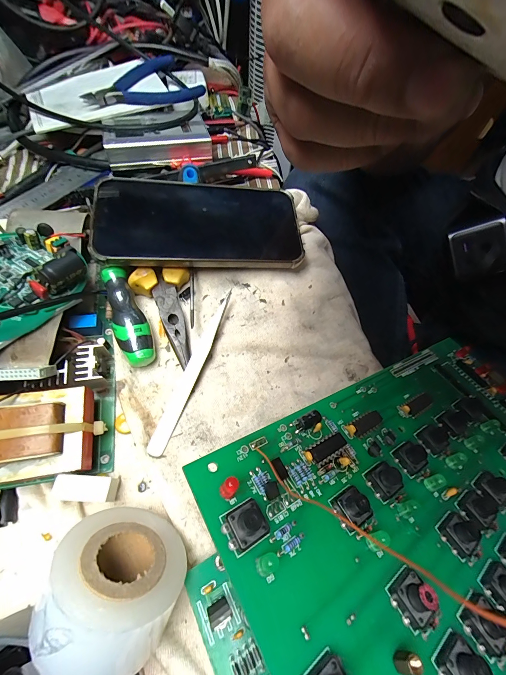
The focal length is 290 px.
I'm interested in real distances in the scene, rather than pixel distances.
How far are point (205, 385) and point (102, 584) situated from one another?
0.385 ft

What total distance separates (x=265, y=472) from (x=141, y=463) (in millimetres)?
112

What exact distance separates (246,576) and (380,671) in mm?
45

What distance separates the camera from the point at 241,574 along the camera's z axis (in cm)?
9.0

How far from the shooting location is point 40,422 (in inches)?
6.28

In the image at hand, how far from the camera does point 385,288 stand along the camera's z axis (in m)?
0.31

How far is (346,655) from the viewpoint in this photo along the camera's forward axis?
8.4cm

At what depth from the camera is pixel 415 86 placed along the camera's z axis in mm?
75

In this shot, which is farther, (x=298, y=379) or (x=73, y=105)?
(x=73, y=105)

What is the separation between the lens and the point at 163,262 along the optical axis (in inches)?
8.61

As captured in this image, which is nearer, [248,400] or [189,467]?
[189,467]

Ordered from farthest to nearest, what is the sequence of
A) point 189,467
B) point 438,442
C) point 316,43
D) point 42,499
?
point 42,499, point 438,442, point 189,467, point 316,43

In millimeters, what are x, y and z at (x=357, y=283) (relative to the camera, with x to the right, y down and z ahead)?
(106, -54, 294)

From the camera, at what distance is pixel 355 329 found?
0.785 ft

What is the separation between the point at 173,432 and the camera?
19.5cm

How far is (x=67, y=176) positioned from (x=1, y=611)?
34.3 centimetres

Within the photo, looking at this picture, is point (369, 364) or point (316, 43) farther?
point (369, 364)

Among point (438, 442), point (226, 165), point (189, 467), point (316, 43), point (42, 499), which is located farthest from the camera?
point (226, 165)

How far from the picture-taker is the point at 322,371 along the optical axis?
0.22 metres

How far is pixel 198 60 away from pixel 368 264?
1.076 ft

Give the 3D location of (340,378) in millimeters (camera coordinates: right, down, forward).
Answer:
(65, 31, 216)

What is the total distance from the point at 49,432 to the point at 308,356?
0.17m

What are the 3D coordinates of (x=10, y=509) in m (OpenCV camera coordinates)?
(-0.142, 0.101, 0.170)
